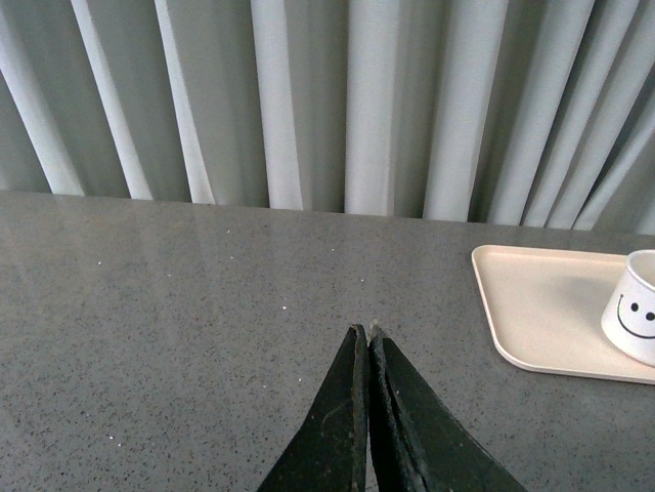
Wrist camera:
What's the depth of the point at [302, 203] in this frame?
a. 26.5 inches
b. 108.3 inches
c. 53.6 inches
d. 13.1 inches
a. 26.5 inches
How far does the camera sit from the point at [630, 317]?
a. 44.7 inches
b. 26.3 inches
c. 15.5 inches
c. 15.5 inches
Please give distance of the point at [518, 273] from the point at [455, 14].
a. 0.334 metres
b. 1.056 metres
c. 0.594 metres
a. 0.334 metres
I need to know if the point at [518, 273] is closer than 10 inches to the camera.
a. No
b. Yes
a. No
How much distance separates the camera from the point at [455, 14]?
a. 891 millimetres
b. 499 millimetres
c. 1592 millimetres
b. 499 millimetres
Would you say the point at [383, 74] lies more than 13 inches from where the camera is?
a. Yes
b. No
a. Yes
